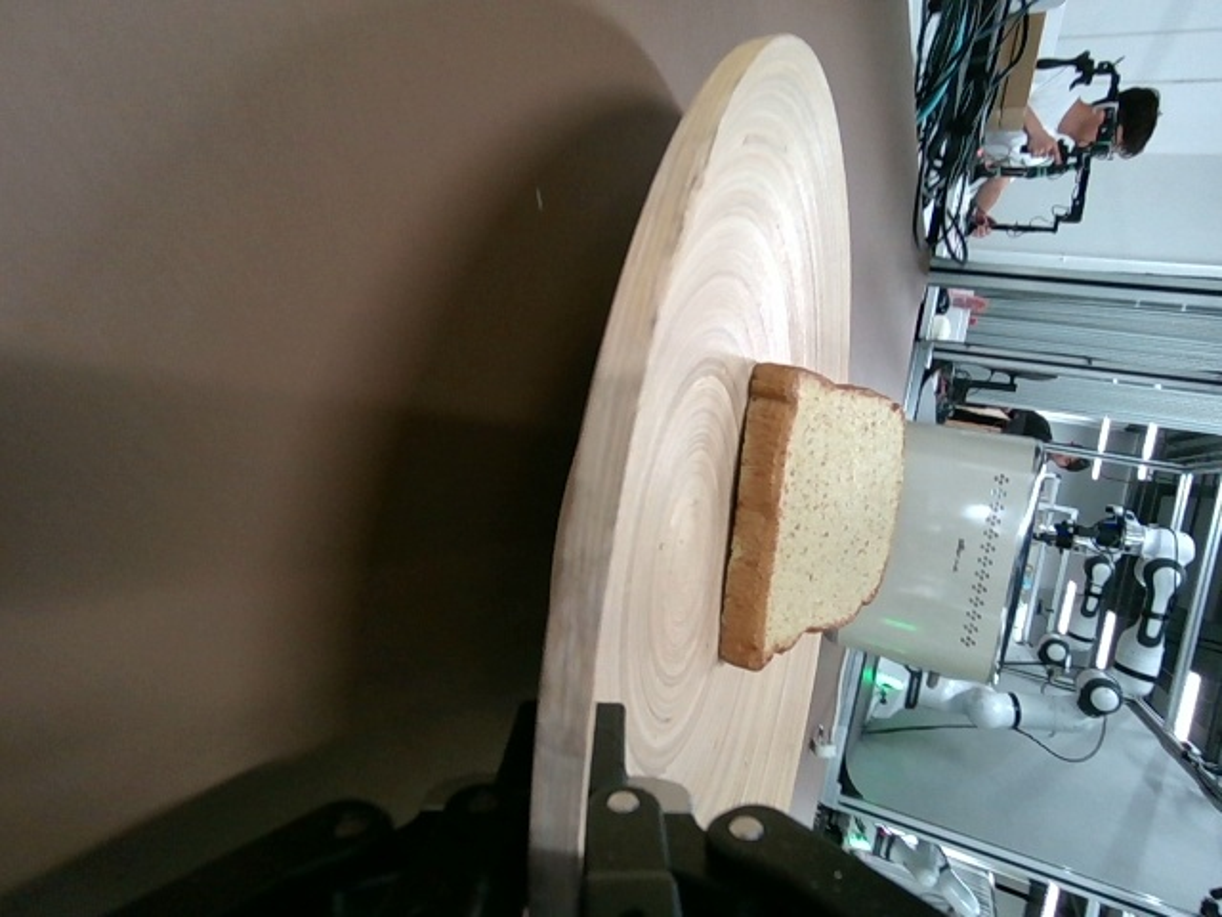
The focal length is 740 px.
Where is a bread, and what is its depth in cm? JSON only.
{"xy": [821, 463], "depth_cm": 28.3}
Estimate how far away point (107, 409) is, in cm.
9.2
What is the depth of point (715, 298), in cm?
21.5
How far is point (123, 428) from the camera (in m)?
0.094
